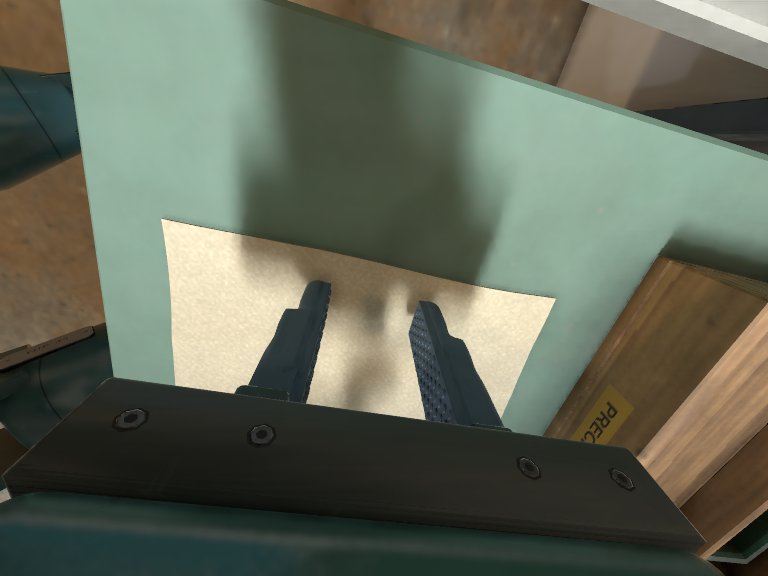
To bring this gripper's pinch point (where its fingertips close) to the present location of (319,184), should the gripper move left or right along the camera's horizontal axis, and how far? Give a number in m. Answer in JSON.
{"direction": "left", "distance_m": 0.023}

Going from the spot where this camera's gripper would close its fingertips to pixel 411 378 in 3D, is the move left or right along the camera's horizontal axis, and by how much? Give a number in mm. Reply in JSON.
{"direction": "right", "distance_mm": 23}

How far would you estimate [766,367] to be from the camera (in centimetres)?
18.7

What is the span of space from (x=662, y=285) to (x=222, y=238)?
0.216 m

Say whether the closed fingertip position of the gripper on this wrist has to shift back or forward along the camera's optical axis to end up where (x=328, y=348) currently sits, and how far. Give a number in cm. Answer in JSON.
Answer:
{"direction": "forward", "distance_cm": 2.5}

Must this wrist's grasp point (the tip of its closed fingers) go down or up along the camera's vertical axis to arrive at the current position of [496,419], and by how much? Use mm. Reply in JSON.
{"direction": "down", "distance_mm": 27}

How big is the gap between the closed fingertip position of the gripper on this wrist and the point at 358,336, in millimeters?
30

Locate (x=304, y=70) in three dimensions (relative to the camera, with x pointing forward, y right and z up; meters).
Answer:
(0.123, -0.031, 0.085)

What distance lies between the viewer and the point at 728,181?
0.485 feet

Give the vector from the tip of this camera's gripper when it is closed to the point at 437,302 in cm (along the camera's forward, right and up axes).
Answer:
(1.6, 3.5, 0.3)

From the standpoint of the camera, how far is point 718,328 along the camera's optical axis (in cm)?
13.0

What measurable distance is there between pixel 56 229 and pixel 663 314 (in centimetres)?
124.3

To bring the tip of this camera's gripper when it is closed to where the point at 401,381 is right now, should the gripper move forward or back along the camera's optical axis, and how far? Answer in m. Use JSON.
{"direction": "forward", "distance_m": 0.038}

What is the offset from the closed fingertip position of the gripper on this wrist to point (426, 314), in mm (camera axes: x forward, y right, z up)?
(-14, 25, -1)

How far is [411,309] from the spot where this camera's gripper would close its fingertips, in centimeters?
2.7

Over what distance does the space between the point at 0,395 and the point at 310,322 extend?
0.399 meters

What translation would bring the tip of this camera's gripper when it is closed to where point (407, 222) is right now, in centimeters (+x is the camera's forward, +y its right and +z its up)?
(-0.2, 1.7, 4.2)

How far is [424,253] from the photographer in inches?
6.18

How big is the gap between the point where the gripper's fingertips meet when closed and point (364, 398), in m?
0.073

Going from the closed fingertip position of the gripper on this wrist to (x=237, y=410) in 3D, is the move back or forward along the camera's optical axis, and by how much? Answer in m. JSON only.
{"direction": "back", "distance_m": 0.095}
